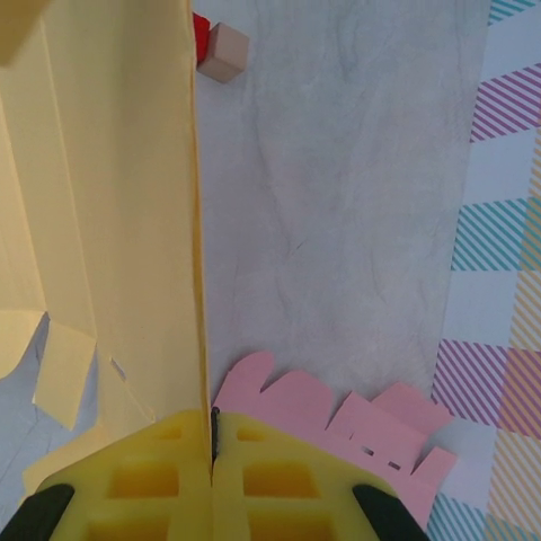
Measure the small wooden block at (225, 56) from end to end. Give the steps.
Actual size ~ 4.0 cm
Edge pixels: (217, 80), (235, 31)
Size in pixels = sqrt((235 - 217)**2 + (80 - 31)**2) = 52 px
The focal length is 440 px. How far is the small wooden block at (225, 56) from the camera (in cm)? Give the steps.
Distance from the camera = focal length * actual size / size in pixels = 440 * 4.0 / 52 = 33.8 cm
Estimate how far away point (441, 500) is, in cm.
49.8
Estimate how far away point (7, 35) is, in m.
0.15
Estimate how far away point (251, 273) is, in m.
0.40
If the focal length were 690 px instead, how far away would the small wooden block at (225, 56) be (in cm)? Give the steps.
Distance from the camera = focal length * actual size / size in pixels = 690 * 4.0 / 52 = 53.1 cm
